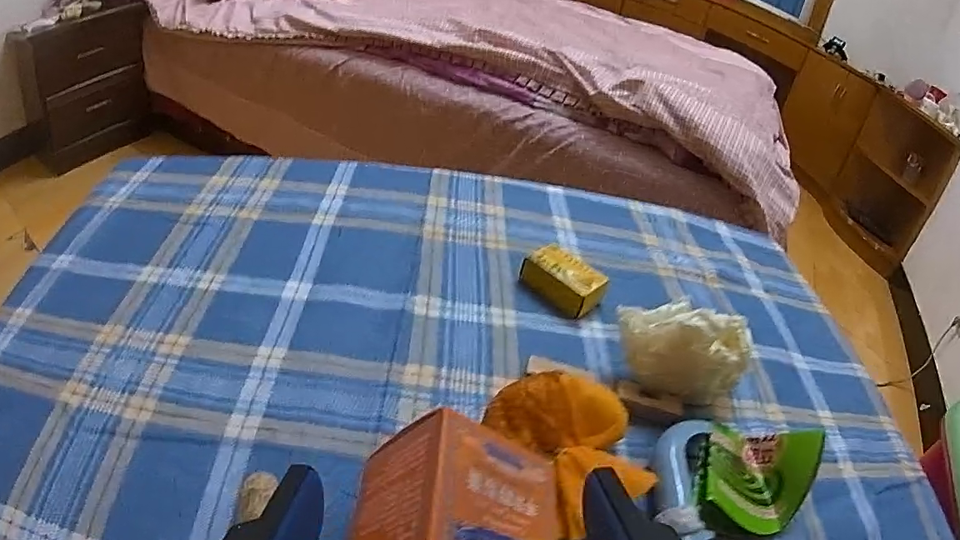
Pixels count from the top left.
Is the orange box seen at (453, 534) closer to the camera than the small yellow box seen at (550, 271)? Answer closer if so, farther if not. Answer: closer
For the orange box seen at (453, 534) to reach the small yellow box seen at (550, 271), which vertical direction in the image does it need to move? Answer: up
